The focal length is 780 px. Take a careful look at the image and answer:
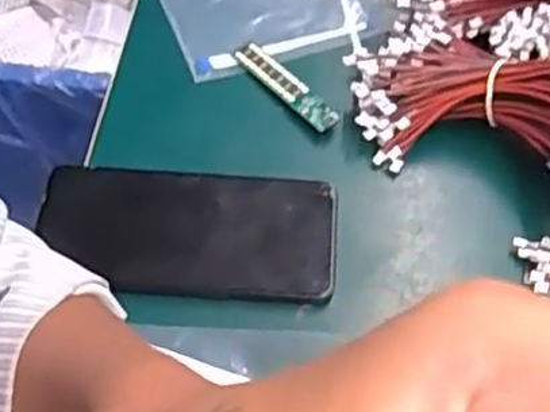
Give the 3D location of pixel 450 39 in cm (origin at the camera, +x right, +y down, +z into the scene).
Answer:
(10.3, -9.8, 45.4)

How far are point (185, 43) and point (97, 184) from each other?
0.12 meters

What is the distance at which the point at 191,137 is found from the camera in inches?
17.81

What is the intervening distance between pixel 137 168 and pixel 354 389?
0.33 m

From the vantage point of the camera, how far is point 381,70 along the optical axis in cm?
44.2

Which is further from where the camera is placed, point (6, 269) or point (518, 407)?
point (6, 269)

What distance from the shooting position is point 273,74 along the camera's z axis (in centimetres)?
47.1

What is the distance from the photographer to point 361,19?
1.649 ft

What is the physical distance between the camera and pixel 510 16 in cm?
44.9

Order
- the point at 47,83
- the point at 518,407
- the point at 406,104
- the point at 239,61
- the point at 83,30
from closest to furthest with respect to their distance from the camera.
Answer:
the point at 518,407 < the point at 406,104 < the point at 239,61 < the point at 47,83 < the point at 83,30

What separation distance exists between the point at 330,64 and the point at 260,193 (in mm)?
105

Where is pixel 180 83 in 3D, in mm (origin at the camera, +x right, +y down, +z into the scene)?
(-57, -74, 478)

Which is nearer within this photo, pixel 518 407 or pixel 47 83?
pixel 518 407

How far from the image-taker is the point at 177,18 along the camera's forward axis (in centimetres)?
50.1

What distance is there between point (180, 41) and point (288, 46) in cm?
6.7

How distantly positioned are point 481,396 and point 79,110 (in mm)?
608

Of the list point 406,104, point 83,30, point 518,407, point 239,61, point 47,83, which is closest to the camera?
point 518,407

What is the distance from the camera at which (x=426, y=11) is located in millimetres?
456

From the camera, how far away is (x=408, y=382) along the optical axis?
115mm

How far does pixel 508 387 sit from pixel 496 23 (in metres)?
0.38

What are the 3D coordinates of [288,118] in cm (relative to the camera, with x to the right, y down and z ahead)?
(0.8, -5.2, 46.1)

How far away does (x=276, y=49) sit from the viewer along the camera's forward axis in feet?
1.60

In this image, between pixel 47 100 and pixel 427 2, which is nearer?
pixel 427 2
